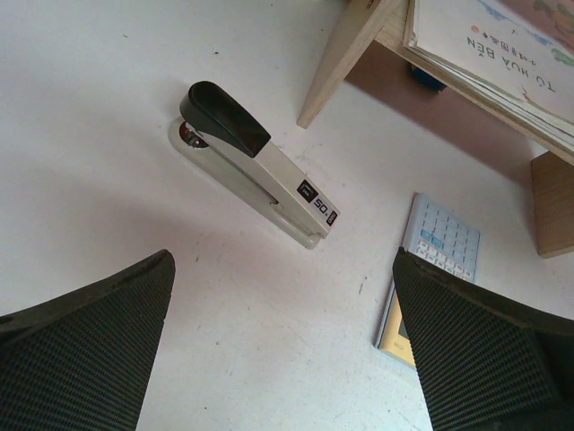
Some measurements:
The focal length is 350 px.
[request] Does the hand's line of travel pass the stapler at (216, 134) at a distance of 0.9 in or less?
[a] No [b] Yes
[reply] [a]
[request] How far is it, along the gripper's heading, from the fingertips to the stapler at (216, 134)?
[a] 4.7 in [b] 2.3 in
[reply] [a]
